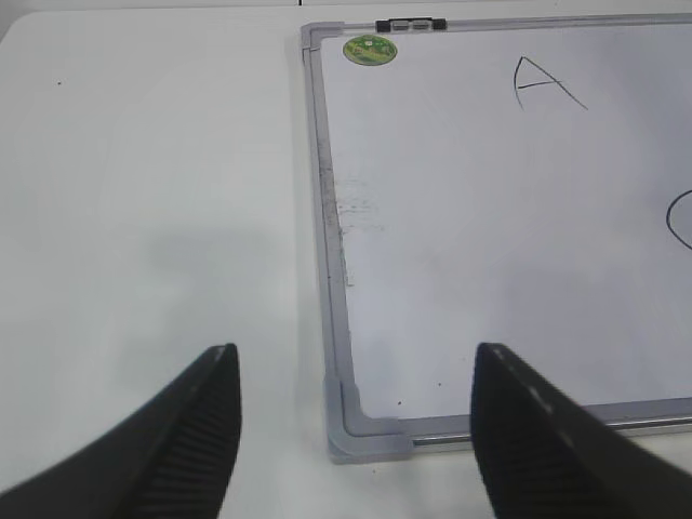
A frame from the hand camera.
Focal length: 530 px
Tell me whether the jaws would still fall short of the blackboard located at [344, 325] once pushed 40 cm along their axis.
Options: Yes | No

No

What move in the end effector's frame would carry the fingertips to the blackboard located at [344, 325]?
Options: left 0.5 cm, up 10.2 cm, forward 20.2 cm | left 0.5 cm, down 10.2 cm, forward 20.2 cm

left 0.5 cm, down 10.2 cm, forward 20.2 cm

